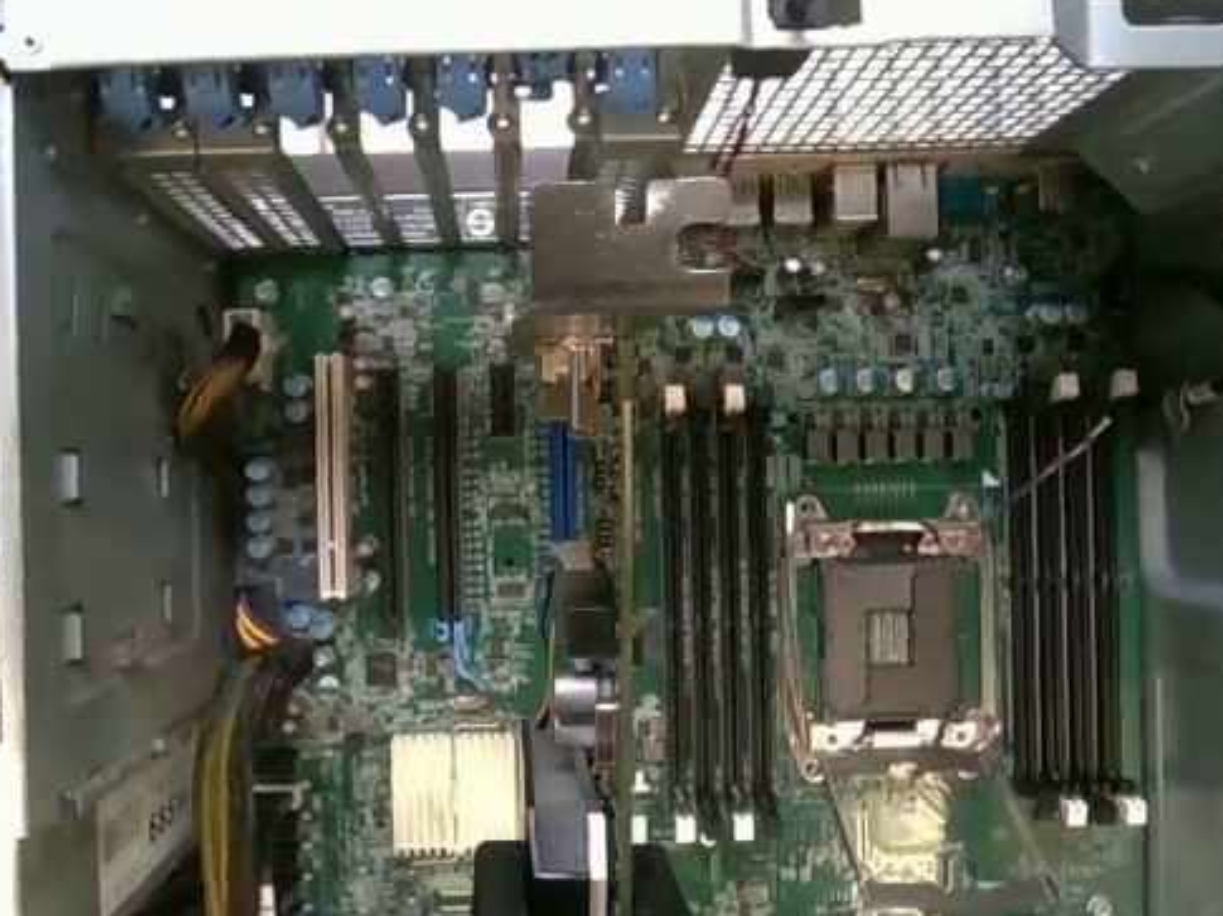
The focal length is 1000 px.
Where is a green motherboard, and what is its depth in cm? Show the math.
Pixel: (861, 389)
Edge pixels: (287, 617), (1139, 601)
Apparent span = √((1139 - 287)² + (617 - 601)²) = 852 px
True span ≈ 30.4 cm
Distance from the camera = focal length × true span / apparent span = 1000 × 30.4 / 852 = 35.7 cm
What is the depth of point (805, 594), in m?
0.354
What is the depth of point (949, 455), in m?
0.350
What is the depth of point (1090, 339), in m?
0.353
